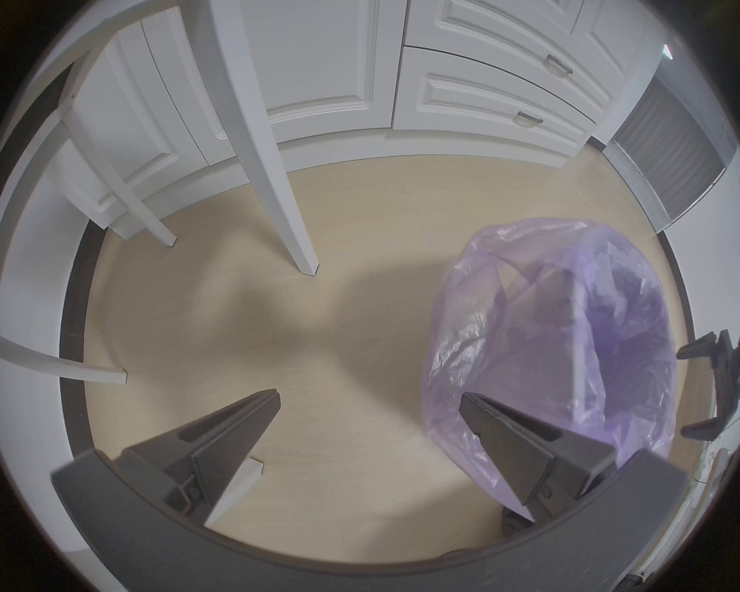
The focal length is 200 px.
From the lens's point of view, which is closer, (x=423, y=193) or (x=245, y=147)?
(x=245, y=147)

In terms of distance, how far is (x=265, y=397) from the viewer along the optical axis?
8.2 centimetres

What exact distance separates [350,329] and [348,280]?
0.08 m

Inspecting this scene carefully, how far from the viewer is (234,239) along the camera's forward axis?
0.35m

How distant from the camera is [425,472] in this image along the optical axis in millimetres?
228

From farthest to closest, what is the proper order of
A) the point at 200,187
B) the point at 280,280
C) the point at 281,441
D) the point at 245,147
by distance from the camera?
the point at 200,187 > the point at 280,280 > the point at 281,441 > the point at 245,147

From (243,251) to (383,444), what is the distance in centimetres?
40.5

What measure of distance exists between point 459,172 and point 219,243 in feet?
1.94

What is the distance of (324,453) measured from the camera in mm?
236

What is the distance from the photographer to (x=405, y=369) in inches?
11.15

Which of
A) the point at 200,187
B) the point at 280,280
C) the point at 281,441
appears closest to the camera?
the point at 281,441

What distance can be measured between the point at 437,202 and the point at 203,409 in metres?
0.59

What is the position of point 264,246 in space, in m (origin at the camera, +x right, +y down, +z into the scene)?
(-0.195, -0.095, 0.343)

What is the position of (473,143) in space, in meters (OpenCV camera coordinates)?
(0.286, -0.421, 0.428)

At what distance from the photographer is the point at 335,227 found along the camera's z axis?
362mm

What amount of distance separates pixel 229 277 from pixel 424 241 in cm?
36.7

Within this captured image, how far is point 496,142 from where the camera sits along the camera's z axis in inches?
16.72

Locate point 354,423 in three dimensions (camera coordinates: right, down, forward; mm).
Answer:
(-21, 179, 253)

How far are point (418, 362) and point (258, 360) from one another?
24.4 centimetres

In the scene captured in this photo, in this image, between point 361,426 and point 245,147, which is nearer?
point 245,147

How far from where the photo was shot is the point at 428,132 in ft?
1.25

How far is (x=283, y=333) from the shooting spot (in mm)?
292

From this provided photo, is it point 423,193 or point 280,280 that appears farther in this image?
point 423,193
